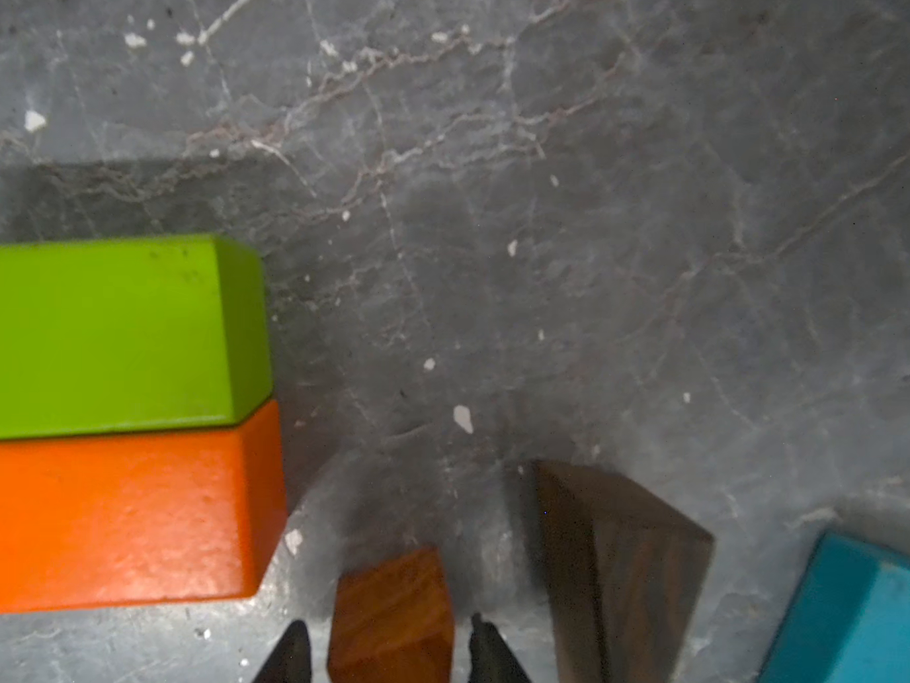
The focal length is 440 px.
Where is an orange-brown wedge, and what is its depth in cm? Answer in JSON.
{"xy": [389, 676], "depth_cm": 8.2}
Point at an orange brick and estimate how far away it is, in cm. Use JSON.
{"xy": [88, 521], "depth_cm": 7.7}
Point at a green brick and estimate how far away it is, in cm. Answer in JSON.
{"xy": [55, 335], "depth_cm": 7.3}
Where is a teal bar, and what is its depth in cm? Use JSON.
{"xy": [845, 663], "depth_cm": 10.4}
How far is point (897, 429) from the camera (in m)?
0.11
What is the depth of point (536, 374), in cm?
10.6
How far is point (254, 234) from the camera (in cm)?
9.9
